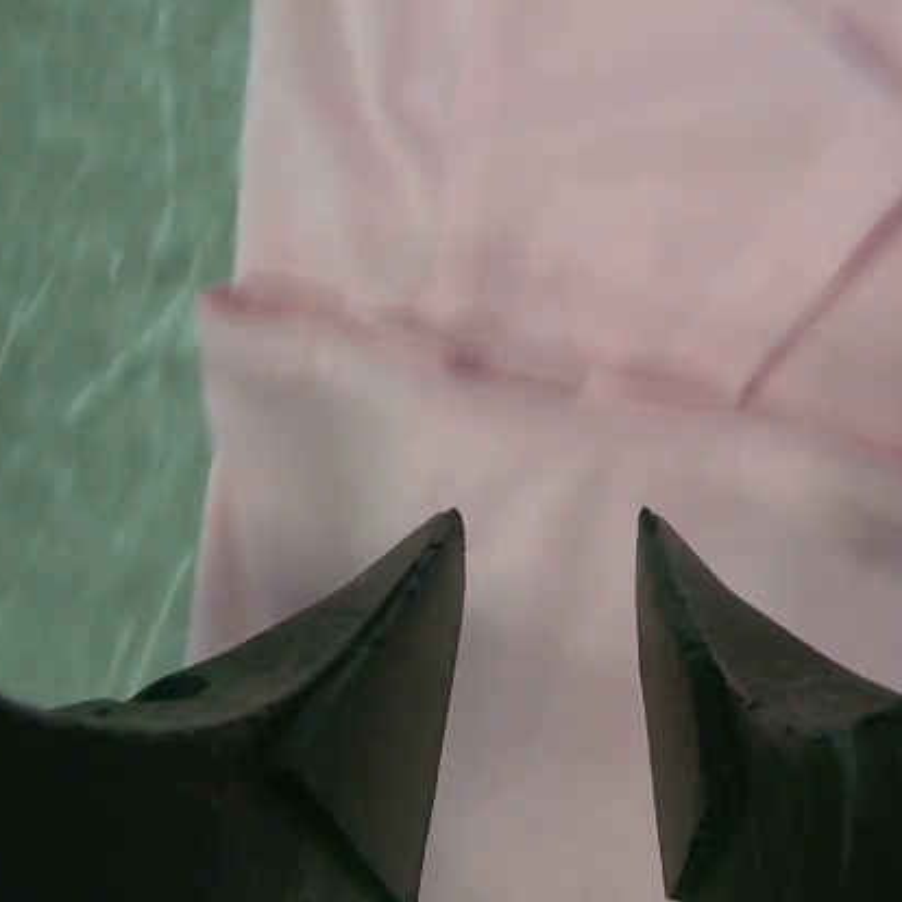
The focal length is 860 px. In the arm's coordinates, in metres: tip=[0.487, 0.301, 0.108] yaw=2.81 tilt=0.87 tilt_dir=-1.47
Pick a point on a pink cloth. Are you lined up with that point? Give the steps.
Pink cloth: at (654, 210)
Spot straight below the gripper: (702, 469)
Gap right in the picture ≈ -0.013 m
Gap up in the picture ≈ 0.066 m
Picture right, in the arm's axes = (cos(yaw), sin(yaw)) = (cos(2.81), sin(2.81)) = (-0.946, 0.326)
Picture up, in the arm's axes = (-sin(yaw), cos(yaw)) = (-0.326, -0.946)
Move = gap right × picture right + gap up × picture up = -0.013 × (-0.946, 0.326) + 0.066 × (-0.326, -0.946) = (-0.009, -0.067) m
Goal = tip + move = (0.487, 0.301) + (-0.009, -0.067) = (0.478, 0.234) m
Length of the move = √((-0.009)² + (-0.067)²) = 0.068 m
Lined up (within 0.02 m)? 0.068 ≥ 0.02, so no
